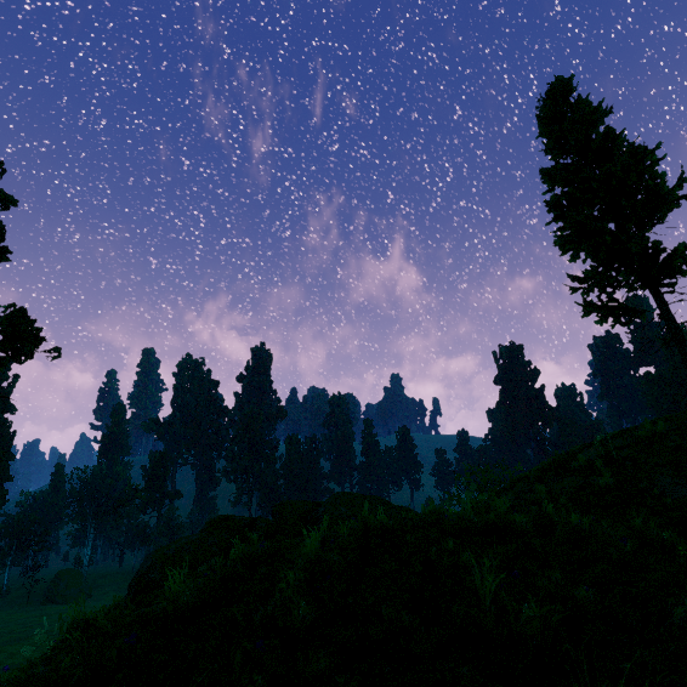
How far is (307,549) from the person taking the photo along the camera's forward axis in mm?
3964

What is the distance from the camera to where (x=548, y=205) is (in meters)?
17.9

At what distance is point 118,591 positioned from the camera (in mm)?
68816

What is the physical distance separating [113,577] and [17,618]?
71.8 feet

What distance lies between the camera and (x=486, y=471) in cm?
4812

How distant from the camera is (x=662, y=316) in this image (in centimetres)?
1463

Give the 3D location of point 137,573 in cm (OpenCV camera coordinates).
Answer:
(-443, 497, 809)

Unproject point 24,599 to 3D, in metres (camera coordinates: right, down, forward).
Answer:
(-55.00, 44.27, 64.50)

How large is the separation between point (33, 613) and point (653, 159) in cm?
8453

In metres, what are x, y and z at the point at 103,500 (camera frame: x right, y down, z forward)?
(-48.23, 31.85, 76.18)

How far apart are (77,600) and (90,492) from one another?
1847 cm

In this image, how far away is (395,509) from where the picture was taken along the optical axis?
1192 cm

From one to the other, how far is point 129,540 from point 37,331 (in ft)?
242

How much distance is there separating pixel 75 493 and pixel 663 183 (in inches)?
3788

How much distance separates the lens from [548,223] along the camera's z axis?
17907mm

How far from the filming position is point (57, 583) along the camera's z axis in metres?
65.3

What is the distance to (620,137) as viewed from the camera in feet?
53.3

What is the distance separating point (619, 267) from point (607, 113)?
7877 mm
